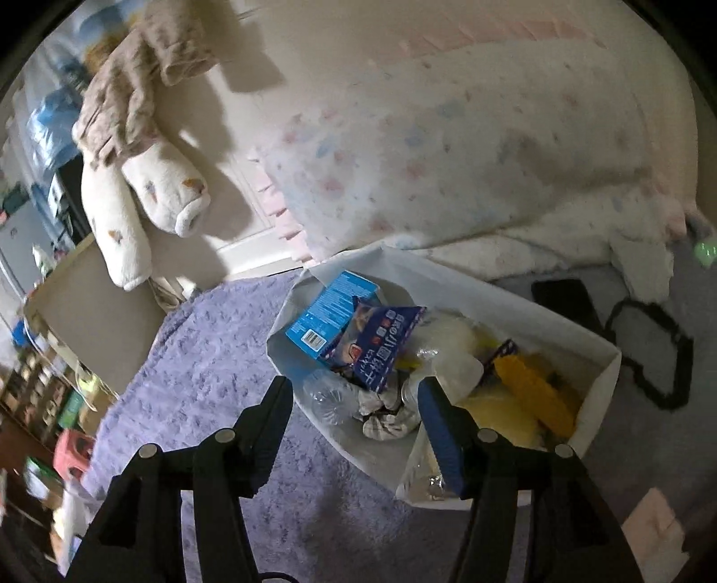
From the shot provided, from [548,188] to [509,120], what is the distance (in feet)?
0.312

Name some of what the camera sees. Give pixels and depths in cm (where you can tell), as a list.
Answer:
- clear bottle (327, 395)
- dark snack packet (385, 345): 21.7 cm
- white bin (478, 292): 20.1 cm
- crumpled cloth (390, 419): 19.4 cm
- blue box (329, 309): 27.5 cm
- pillow (470, 147): 23.9 cm

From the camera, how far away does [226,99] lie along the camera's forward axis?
0.320m

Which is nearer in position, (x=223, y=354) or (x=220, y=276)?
(x=223, y=354)

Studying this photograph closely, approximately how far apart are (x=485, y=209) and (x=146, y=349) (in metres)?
0.878

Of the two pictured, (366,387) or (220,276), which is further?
(220,276)

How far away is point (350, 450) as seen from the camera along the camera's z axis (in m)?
0.193

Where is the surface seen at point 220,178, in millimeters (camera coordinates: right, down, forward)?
(-256, -253, 435)

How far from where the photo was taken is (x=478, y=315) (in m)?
0.221

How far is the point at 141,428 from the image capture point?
0.379m

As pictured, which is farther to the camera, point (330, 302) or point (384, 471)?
point (330, 302)

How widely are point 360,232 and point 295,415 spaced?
0.234 m

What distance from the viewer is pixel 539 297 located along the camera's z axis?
0.278 metres

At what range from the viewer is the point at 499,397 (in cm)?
17.3

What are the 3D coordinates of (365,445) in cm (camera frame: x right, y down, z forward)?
(0.8, 10.4, 19.6)

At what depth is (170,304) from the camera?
684 mm

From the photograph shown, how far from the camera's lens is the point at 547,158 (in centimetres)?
21.5

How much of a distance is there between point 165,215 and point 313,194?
32.2cm
